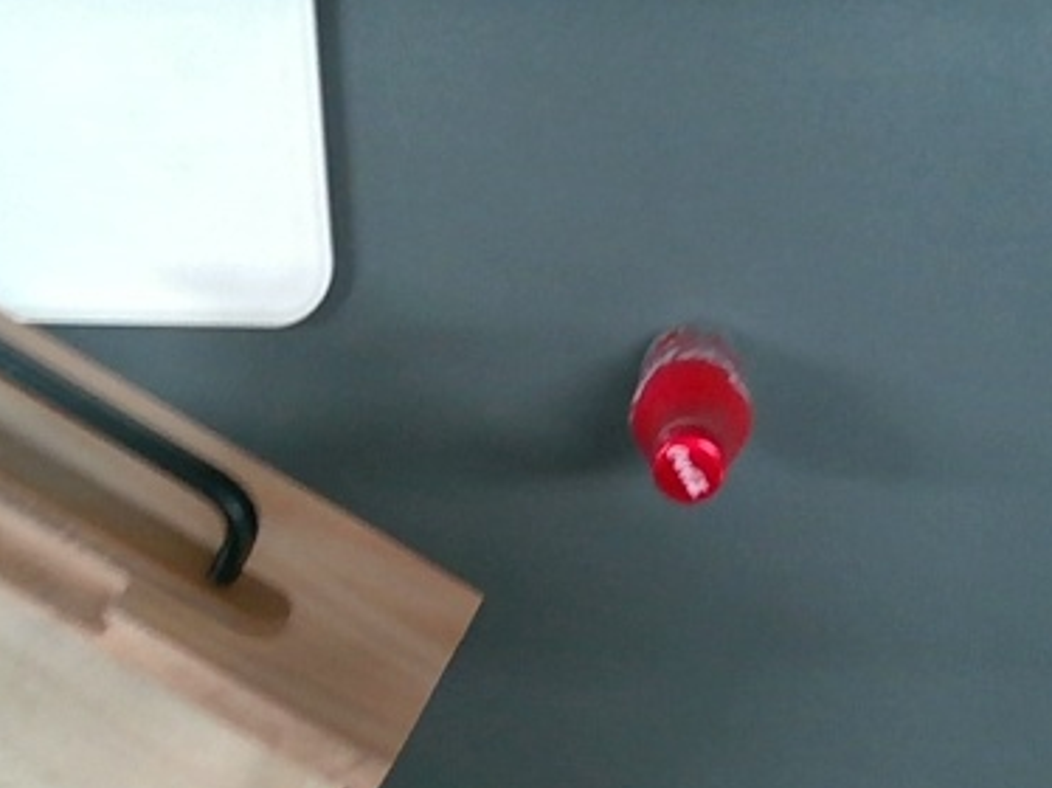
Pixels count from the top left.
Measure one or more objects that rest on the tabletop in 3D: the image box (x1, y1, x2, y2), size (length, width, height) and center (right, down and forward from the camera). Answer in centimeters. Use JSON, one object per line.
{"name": "red bottle", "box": [630, 326, 754, 504], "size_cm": [4.5, 4.3, 18.6], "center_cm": [7.4, -0.5, 48.7]}

